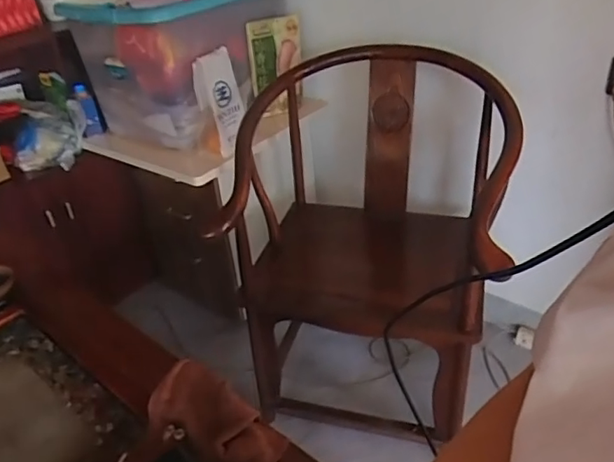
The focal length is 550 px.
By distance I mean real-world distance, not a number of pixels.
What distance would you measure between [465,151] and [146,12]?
3.027ft

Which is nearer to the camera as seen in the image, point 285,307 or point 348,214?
point 285,307

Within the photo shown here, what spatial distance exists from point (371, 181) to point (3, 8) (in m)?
1.213

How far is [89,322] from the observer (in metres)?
0.922

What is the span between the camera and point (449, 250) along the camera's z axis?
1498 mm

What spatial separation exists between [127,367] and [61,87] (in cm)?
126.3

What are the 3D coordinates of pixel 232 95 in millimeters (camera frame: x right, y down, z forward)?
(-208, -375, 1518)

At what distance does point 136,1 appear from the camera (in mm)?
1441

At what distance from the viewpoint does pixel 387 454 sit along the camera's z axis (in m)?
1.416

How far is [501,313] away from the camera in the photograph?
174.8cm

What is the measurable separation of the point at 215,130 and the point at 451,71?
2.115 feet

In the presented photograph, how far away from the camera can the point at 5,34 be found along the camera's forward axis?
64.27 inches

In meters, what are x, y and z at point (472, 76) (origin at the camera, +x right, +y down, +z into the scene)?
(0.422, -0.394, 1.395)

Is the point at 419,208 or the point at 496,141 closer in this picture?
the point at 496,141

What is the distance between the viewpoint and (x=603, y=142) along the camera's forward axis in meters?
1.453

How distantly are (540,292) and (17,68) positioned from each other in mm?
1816

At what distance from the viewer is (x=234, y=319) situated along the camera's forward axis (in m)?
2.028

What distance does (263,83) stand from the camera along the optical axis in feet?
5.411

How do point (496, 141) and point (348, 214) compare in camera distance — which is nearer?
point (496, 141)

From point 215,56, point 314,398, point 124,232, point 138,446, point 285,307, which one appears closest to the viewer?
point 138,446

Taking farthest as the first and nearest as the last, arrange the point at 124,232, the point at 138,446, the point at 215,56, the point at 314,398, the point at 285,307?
1. the point at 124,232
2. the point at 314,398
3. the point at 215,56
4. the point at 285,307
5. the point at 138,446

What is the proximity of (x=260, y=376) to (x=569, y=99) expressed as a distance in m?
1.066

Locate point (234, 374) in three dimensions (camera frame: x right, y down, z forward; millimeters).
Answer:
(-232, 458, 1745)
